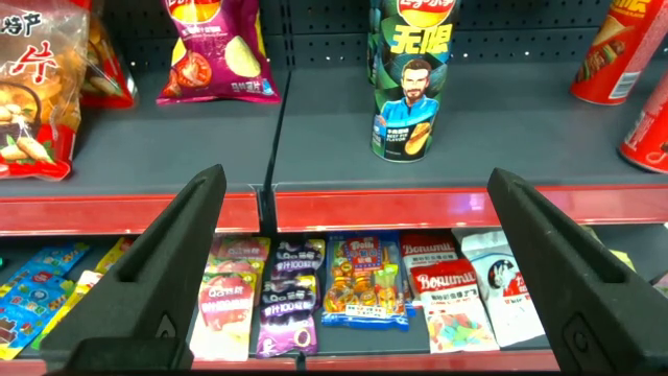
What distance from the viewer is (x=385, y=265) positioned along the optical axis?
26.96 inches

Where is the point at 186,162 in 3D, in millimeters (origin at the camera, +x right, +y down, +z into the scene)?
(-152, -33, 360)

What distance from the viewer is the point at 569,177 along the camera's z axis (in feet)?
1.110

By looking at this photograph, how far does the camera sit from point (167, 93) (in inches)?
17.57

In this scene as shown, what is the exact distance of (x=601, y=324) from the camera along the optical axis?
72 mm

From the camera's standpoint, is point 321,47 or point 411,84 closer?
point 411,84

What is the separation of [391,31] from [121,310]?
0.276 metres

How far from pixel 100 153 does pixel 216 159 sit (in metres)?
0.136

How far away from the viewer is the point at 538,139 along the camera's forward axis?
1.273 feet

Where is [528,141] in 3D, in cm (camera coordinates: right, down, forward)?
(22.6, -5.9, 38.5)

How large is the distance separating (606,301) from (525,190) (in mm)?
44

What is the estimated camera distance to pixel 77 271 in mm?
742

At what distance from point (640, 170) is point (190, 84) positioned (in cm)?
51.4

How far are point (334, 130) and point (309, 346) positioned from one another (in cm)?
39.6

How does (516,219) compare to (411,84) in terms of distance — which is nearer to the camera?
(516,219)

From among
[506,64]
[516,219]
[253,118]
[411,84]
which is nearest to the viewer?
[516,219]

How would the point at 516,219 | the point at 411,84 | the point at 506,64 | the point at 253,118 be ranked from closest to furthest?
1. the point at 516,219
2. the point at 411,84
3. the point at 253,118
4. the point at 506,64

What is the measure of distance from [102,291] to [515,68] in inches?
23.98

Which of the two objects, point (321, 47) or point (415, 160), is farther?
point (321, 47)

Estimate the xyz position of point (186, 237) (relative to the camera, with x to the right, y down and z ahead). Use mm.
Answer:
(-38, 12, 91)

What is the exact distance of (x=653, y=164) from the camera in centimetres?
33.5

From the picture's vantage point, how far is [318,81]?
501mm

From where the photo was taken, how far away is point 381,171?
0.343 meters
